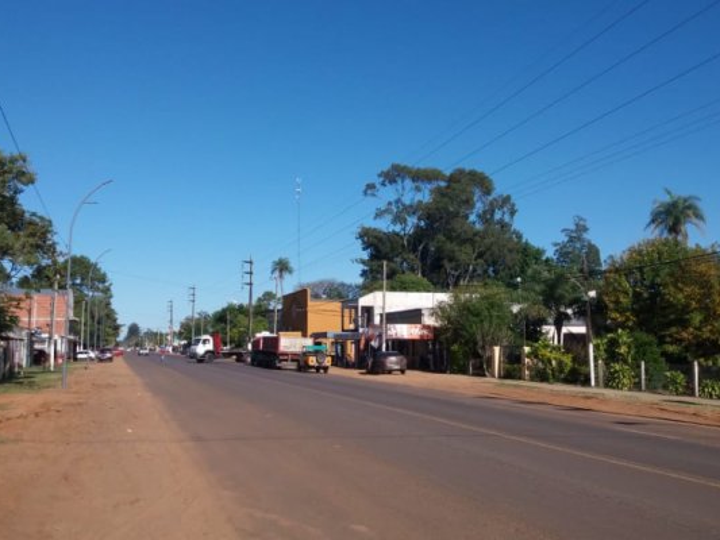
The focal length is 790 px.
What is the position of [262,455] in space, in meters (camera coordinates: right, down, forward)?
(-1.67, 3.19, 13.59)

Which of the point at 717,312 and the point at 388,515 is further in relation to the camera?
the point at 717,312

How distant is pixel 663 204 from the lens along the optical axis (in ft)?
209

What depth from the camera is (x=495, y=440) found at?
51.7 feet

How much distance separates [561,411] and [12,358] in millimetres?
39802

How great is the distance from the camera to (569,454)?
13898 mm

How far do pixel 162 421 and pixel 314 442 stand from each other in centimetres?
590

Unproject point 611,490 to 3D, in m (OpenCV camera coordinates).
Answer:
(3.23, 2.84, 10.24)

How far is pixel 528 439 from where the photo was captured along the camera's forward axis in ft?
53.0

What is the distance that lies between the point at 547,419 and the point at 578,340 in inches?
2049

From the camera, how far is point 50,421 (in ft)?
64.4

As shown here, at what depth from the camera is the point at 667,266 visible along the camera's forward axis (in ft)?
150

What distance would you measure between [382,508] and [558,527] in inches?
79.2

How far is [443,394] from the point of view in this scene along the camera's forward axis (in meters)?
32.8

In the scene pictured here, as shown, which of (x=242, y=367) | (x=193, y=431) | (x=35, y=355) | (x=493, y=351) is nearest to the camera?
(x=193, y=431)

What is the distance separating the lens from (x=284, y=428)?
1784 cm

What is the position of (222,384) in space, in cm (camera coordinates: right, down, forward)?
(-651, 539, 3735)

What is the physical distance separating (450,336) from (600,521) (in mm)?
48477

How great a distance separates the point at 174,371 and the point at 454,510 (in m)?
46.8

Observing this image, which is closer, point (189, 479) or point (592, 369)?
point (189, 479)

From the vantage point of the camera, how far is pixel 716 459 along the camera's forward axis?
1366cm

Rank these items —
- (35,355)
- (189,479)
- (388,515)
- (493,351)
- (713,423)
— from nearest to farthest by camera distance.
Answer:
(388,515), (189,479), (713,423), (493,351), (35,355)

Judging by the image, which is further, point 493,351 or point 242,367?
point 242,367
